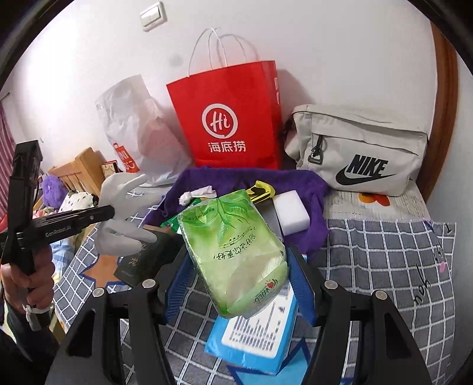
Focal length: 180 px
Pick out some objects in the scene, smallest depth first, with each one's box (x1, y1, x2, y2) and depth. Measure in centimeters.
blue white package: [205, 283, 297, 375]; 15.4 cm
white glove: [95, 173, 161, 256]; 19.4 cm
black wallet: [114, 225, 184, 287]; 24.3 cm
beige Nike bag: [285, 105, 427, 196]; 28.9 cm
white sponge: [273, 190, 310, 235]; 29.8 cm
purple cloth: [145, 167, 330, 254]; 34.2 cm
white plastic bag: [96, 75, 192, 186]; 35.1 cm
red paper bag: [167, 61, 282, 169]; 35.3 cm

